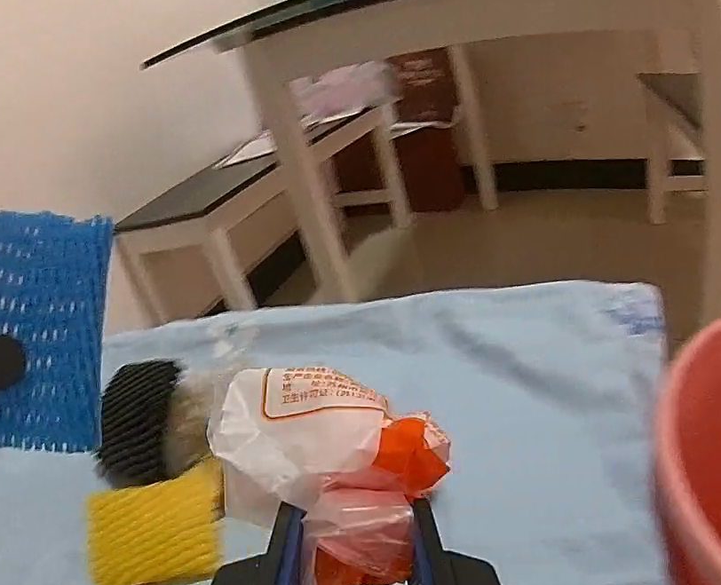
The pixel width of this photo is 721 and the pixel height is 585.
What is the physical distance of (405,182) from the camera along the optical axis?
186.1 centimetres

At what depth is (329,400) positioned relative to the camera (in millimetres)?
127

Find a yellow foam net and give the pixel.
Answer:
(150, 533)

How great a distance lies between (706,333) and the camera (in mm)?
242

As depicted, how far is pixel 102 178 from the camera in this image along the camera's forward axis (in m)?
1.144

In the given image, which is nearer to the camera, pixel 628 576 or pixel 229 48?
pixel 628 576

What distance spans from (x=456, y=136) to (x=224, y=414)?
1.817 m

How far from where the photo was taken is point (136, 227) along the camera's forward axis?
44.07 inches

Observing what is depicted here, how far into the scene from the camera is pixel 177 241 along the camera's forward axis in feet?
3.568

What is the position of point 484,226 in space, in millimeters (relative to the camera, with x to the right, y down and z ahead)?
(389, -214, 1699)

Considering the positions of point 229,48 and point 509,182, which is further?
point 509,182

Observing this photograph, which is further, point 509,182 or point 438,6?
point 509,182

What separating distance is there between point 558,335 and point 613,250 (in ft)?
3.976

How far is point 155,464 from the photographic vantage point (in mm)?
289

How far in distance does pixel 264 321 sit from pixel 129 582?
0.749ft

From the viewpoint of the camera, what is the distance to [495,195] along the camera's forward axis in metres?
1.885

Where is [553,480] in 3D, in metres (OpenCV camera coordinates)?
(0.093, 0.087, 0.238)

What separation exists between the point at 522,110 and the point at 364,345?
1.622m
